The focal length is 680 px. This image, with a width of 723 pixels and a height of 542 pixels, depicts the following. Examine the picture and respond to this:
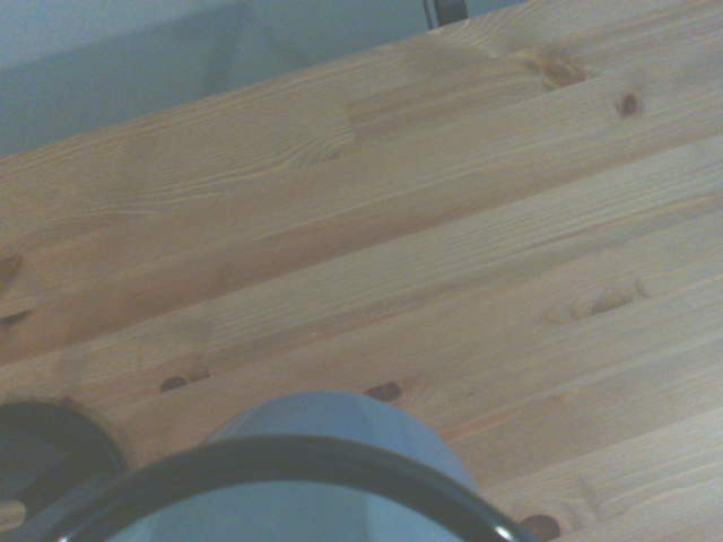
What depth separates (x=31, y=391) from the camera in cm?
51.2

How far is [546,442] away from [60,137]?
2.874 ft

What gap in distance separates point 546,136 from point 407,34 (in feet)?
1.95

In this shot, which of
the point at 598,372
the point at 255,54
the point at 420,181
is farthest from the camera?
the point at 255,54

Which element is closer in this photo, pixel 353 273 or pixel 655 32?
pixel 353 273

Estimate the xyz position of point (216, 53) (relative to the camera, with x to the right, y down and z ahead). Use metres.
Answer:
(-0.206, -0.328, 0.998)

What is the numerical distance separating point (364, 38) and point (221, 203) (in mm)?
610

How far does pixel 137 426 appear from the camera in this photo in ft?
1.66

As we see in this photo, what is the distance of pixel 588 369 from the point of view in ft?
1.68

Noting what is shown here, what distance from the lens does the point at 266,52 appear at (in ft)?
3.37

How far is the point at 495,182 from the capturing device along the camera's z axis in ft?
1.80

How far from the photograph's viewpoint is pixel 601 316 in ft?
1.71

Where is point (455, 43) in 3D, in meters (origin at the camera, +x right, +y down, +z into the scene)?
(0.082, -0.200, 0.581)

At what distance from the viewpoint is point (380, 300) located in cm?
52.7

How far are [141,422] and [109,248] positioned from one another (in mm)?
139

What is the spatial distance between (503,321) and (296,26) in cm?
65.3

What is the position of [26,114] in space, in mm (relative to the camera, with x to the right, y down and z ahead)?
(-476, -237, 991)

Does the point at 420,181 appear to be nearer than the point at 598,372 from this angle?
No

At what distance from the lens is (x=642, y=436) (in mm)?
499

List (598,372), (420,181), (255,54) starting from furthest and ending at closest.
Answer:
(255,54) > (420,181) > (598,372)

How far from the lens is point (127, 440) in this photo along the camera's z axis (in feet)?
1.65

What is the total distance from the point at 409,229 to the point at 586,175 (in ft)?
0.49

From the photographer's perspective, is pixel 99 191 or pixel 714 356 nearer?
pixel 714 356
